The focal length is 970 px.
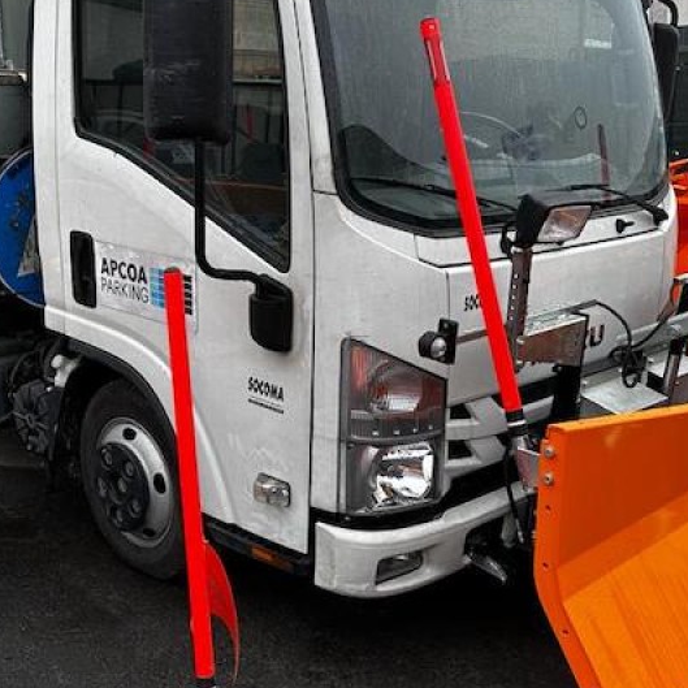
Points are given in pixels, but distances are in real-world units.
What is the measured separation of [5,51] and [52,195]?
11217 mm

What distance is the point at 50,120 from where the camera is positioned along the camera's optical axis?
3843 millimetres

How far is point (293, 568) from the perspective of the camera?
315 centimetres

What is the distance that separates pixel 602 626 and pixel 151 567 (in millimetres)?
2130

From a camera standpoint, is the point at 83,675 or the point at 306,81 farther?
the point at 83,675

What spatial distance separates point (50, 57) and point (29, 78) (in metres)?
0.25

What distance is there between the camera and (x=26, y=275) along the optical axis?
4.34 meters

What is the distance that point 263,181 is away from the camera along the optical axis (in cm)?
305

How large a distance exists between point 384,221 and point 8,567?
2540 millimetres

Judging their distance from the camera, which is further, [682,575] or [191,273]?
[191,273]

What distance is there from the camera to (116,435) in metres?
3.93

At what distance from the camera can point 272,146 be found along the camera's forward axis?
3.02 metres

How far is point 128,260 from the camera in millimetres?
3566

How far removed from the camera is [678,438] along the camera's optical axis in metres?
2.61

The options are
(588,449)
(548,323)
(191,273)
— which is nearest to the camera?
(588,449)

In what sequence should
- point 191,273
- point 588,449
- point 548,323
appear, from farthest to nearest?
point 191,273, point 548,323, point 588,449

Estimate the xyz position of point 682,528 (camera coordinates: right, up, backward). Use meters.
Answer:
(0.97, -0.53, -2.72)

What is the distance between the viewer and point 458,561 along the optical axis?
124 inches

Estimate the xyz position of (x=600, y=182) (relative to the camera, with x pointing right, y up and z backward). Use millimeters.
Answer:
(918, 578, -3455)

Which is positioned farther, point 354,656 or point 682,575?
point 354,656

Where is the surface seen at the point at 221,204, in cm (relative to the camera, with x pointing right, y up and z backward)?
(-39, 45, -319)

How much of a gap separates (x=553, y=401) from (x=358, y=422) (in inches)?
27.4

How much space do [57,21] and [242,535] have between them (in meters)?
2.01
